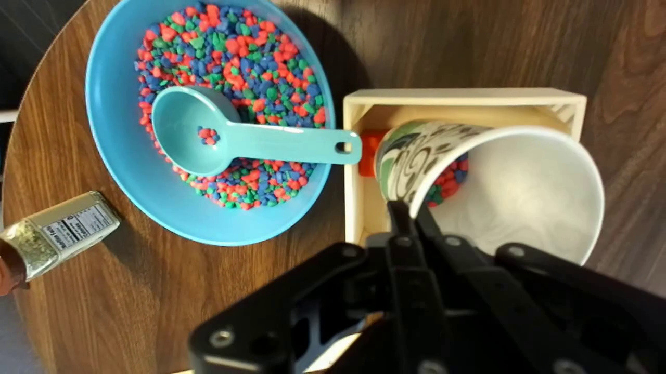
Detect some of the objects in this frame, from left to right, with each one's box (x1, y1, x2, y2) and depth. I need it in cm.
spice jar: [0, 191, 120, 296], 29.9 cm
blue bowl: [85, 0, 335, 246], 28.3 cm
colorful gravel: [134, 3, 326, 210], 24.6 cm
teal measuring scoop: [152, 86, 362, 176], 26.4 cm
wooden box: [343, 88, 586, 245], 31.4 cm

